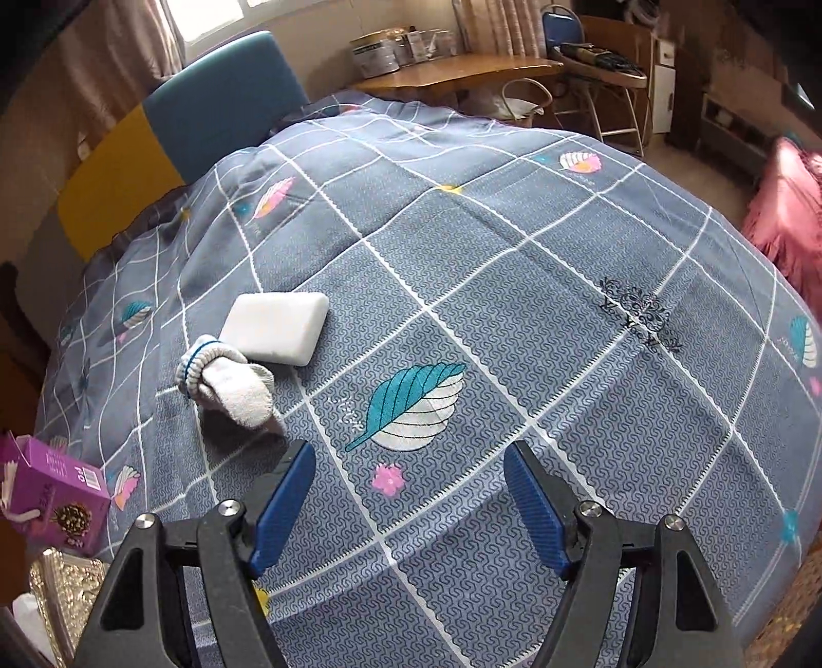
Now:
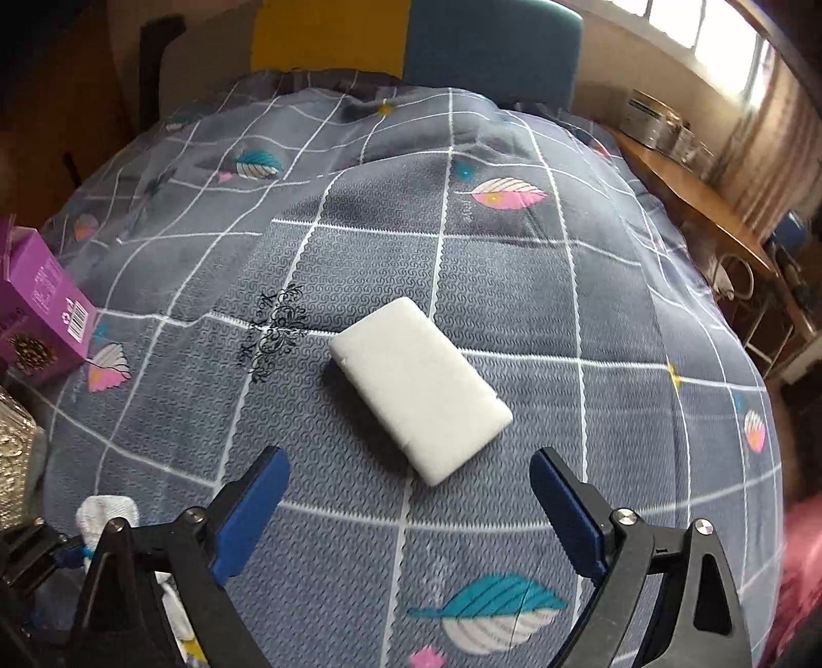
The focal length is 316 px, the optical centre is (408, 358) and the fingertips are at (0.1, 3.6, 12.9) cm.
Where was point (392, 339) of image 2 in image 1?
[242, 316]
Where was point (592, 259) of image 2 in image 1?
[342, 183]
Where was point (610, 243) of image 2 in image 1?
[351, 164]
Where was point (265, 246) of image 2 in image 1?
[165, 342]
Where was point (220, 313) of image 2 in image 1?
[162, 389]
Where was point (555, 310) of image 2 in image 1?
[329, 228]
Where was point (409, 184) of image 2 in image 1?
[217, 244]
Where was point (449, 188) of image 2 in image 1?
[240, 226]
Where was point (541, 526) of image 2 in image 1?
[395, 334]
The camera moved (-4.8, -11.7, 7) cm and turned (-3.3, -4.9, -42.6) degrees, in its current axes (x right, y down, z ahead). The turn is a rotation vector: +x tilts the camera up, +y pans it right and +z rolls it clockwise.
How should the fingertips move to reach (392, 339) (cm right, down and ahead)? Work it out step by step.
Same point in image 1: (242, 316)
Lens distortion: too large to triangulate
Estimated depth ≈ 17.5 cm
Right of the camera = (x - centre x) × depth / focal length = (392 - 408) × 17.5 / 316 = -0.9 cm
Down from the camera = (y - centre y) × depth / focal length = (339 - 358) × 17.5 / 316 = -1.1 cm
From the fingertips = (right, down, depth) - fingertips = (-0.9, -1.1, 17.5) - (0.1, 3.6, 12.9) = (-1.0, -4.7, 4.6) cm
Would closing now pinch that exact spot? no
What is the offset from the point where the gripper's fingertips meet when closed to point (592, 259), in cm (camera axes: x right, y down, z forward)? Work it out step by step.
Same point in image 1: (342, 183)
Lens distortion: too large to triangulate
Estimated depth ≈ 22.3 cm
Right of the camera ≈ 15.4 cm
Down from the camera ≈ -8.4 cm
From the fingertips = (right, down, depth) - fingertips = (15.4, -8.4, 22.3) - (0.1, 3.6, 12.9) = (15.3, -12.0, 9.4) cm
Would closing now pinch that exact spot? no
